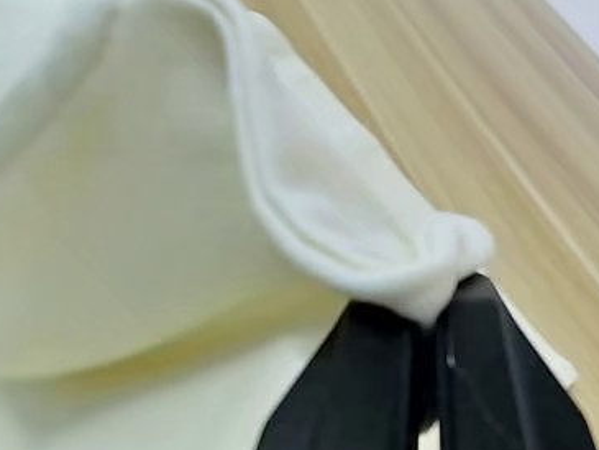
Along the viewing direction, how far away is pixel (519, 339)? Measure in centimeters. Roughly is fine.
6 cm

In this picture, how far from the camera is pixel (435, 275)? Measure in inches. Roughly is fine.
3 in

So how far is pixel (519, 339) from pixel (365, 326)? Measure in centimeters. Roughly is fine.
2 cm

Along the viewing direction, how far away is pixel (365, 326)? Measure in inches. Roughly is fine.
3 in

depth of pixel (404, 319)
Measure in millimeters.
68 mm

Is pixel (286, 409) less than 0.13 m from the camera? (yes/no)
Yes

